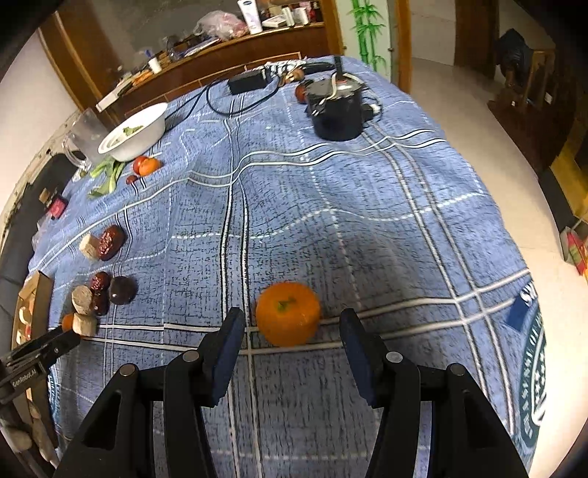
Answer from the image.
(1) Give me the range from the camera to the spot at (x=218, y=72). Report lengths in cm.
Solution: Around 61.6 centimeters.
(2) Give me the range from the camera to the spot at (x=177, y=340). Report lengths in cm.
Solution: Around 13.1 centimeters.
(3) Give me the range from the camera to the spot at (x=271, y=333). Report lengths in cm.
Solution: Around 11.2 centimeters.
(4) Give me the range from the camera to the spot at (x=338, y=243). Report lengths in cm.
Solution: Around 13.7 centimeters.
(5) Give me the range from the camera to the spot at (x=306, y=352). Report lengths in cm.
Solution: Around 12.3 centimeters.
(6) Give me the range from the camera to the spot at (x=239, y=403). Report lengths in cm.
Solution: Around 11.5 centimeters.
